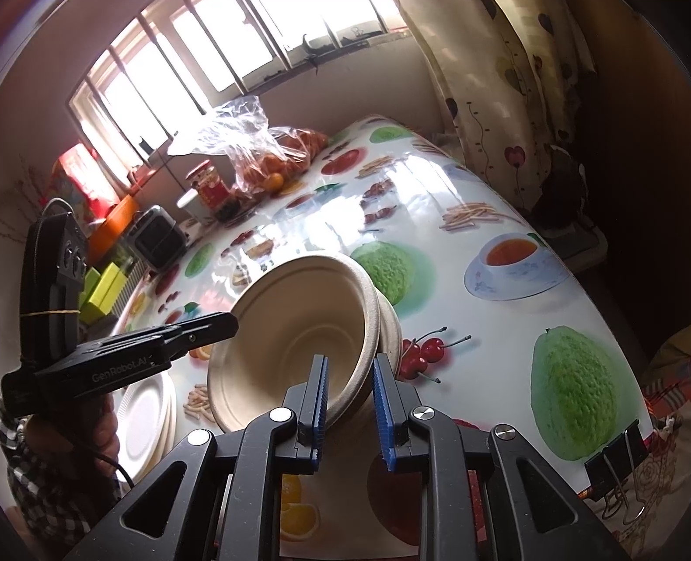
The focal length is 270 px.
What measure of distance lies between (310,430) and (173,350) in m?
0.10

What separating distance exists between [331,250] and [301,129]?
1.290 ft

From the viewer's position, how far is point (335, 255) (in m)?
0.17

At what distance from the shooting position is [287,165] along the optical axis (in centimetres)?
49.0

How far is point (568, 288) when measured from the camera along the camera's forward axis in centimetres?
15.5

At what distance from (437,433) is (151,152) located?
102.2 centimetres

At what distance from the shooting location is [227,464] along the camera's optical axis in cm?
5.8

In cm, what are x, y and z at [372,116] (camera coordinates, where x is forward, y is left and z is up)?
(58.1, -6.8, 40.8)

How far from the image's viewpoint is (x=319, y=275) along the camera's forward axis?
19.1 cm

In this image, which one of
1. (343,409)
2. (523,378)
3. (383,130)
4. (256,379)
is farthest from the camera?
(383,130)

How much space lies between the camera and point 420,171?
1.078 ft

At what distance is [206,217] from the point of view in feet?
1.86

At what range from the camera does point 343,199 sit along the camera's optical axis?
0.38 metres

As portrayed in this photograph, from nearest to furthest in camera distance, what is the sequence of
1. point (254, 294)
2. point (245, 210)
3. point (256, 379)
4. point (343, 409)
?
1. point (343, 409)
2. point (256, 379)
3. point (254, 294)
4. point (245, 210)

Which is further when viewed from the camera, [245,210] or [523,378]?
[245,210]

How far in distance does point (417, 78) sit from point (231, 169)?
0.59 m

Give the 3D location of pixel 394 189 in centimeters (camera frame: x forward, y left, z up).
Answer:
(33.0, -6.3, 11.8)

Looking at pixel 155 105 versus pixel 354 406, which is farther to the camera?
pixel 155 105

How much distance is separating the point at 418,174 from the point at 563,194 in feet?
1.42

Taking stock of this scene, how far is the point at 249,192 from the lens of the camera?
515 millimetres

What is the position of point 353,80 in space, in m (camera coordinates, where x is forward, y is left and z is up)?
(0.570, -0.021, 0.532)

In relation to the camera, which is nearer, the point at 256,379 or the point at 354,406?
the point at 354,406

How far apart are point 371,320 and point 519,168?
47.1 cm
